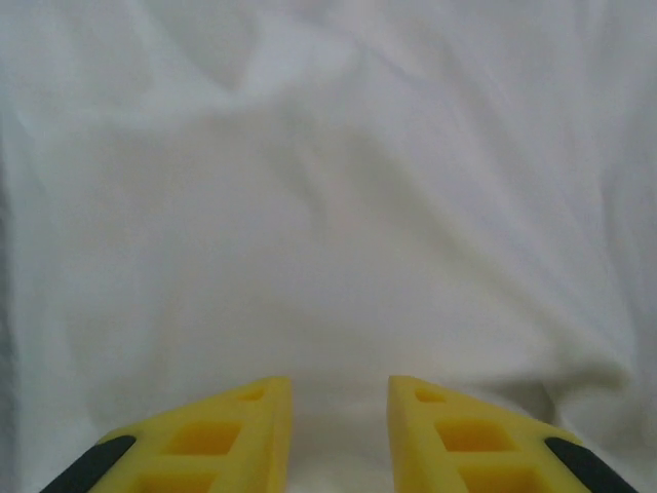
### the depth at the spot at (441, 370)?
15.0 centimetres

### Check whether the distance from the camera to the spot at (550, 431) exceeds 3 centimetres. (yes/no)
yes

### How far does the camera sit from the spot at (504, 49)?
18.4 centimetres

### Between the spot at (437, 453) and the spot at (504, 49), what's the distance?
18.5 centimetres

